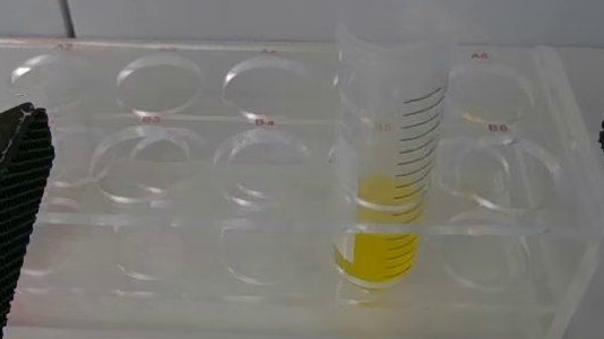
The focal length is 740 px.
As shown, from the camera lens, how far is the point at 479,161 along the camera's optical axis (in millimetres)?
230

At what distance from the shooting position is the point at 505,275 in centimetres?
26.8

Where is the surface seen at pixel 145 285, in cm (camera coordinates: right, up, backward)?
(-5.7, -4.2, -26.5)

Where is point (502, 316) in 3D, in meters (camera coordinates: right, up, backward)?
(0.071, -0.052, -0.265)

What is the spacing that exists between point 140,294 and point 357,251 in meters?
0.09

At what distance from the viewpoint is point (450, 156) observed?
0.758ft

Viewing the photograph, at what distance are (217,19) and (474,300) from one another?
191 millimetres

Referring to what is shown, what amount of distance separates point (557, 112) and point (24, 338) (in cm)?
19.6

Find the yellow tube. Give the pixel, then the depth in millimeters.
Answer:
(381,185), 207 millimeters

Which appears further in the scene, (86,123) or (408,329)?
(408,329)

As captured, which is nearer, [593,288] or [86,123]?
[86,123]

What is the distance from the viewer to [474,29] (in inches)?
14.74

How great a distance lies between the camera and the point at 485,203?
219mm

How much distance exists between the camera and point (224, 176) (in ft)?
0.74

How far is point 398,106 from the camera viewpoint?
0.612 ft

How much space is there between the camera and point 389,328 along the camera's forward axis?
26.1 cm

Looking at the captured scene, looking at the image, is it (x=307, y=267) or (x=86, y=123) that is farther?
(x=307, y=267)

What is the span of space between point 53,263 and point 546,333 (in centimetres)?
17.8
